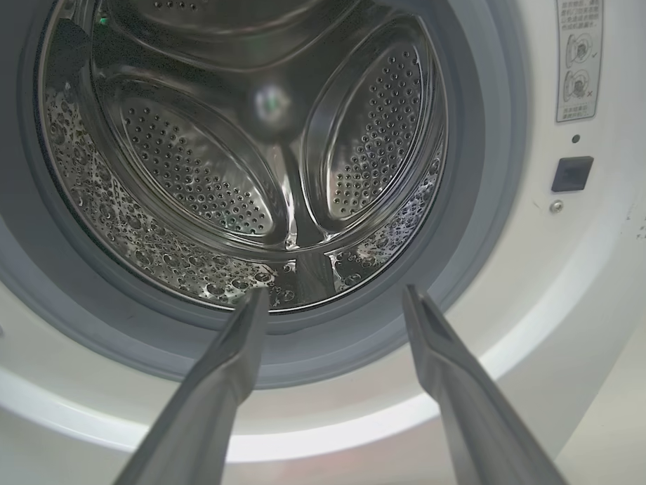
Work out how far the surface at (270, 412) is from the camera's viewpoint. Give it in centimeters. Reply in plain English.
That's 29.7 centimeters.
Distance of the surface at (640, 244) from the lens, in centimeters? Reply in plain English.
Its depth is about 22.7 centimeters.
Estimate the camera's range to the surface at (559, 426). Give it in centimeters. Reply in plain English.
About 32.5 centimeters from the camera.
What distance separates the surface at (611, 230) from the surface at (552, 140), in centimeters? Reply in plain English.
It comes to 7.7 centimeters.
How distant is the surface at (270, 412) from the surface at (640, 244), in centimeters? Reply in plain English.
Estimated: 31.3 centimeters.
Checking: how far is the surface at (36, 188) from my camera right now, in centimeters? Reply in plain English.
The camera is 22.7 centimeters from the surface at (36, 188).
